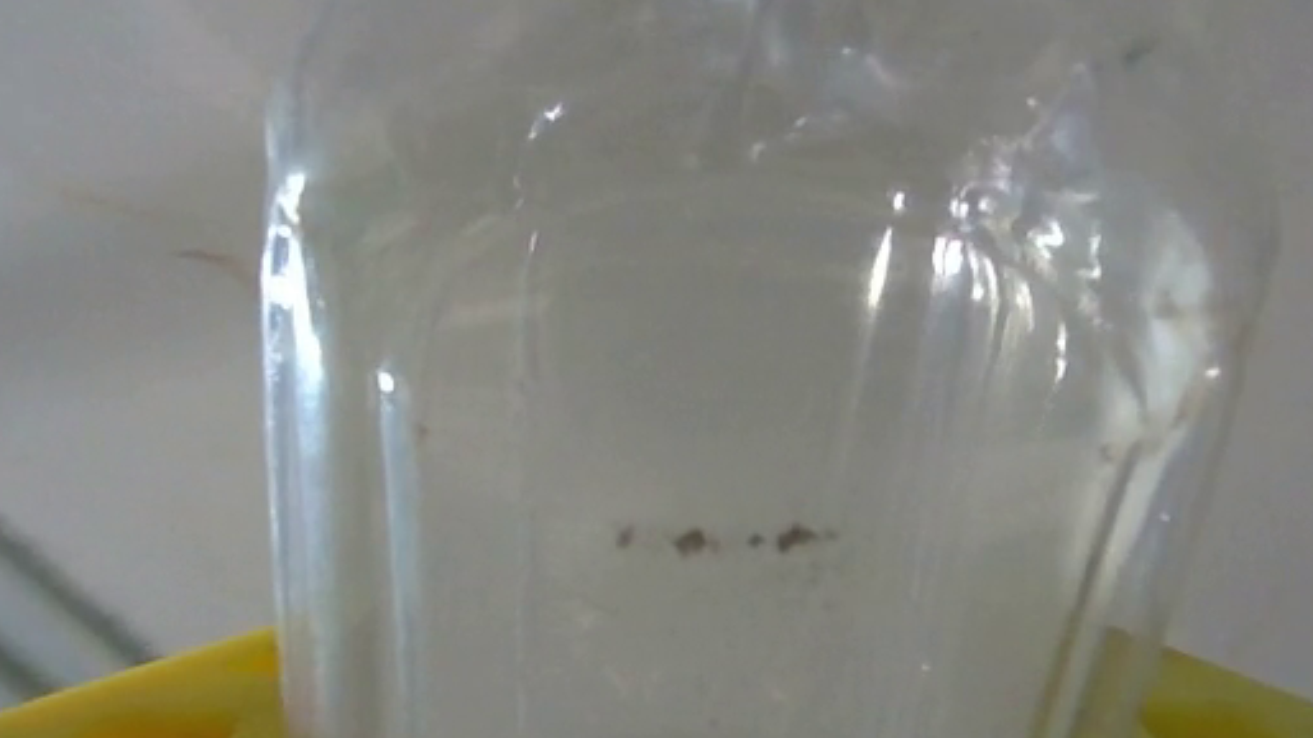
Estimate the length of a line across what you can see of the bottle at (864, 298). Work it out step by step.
True size ≈ 14.5 cm
Opposite edges: (266, 298), (1258, 298)
Apparent size = 1258 − 266 = 992 px
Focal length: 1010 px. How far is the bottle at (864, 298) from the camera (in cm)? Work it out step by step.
Distance = focal length × true size ÷ apparent size = 1010 × 14.5 ÷ 992 = 14.8 cm
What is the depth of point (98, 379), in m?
0.16
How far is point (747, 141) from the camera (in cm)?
14.0
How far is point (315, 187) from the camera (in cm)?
14.6
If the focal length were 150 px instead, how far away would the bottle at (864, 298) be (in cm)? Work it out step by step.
Distance = focal length × true size ÷ apparent size = 150 × 14.5 ÷ 992 = 2.2 cm
